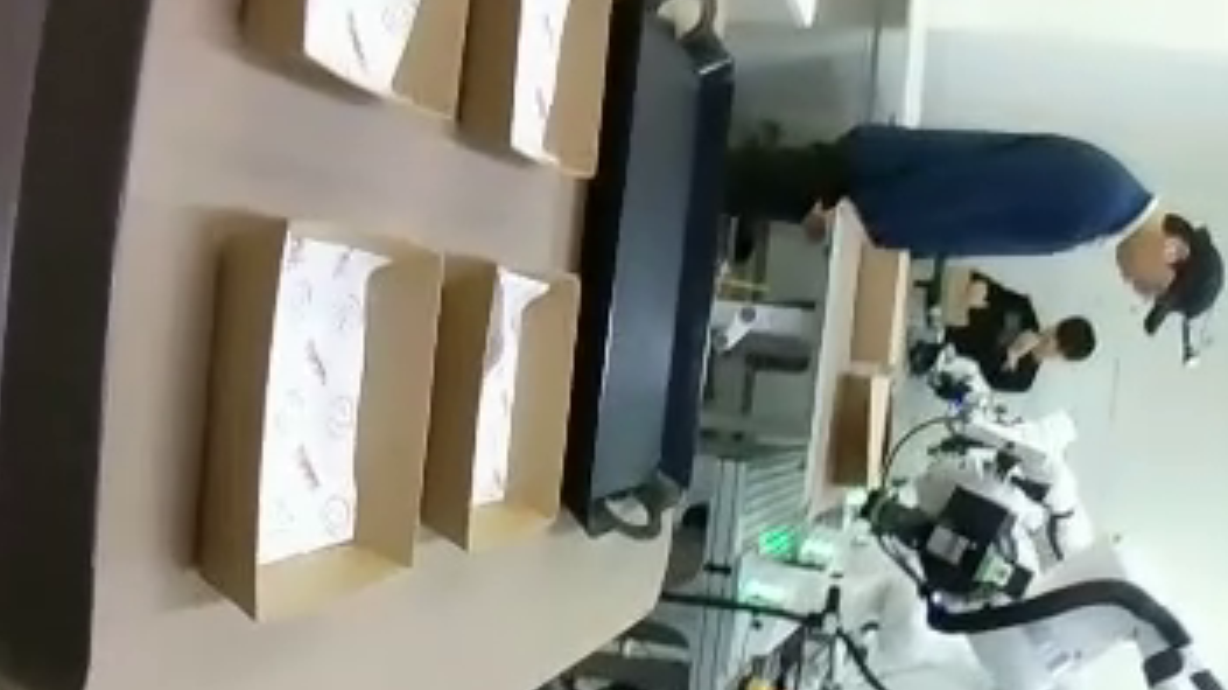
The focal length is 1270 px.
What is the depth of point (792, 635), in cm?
302.7
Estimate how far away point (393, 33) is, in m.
0.532
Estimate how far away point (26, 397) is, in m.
0.345
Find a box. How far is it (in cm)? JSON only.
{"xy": [267, 590], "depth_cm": 49.0}
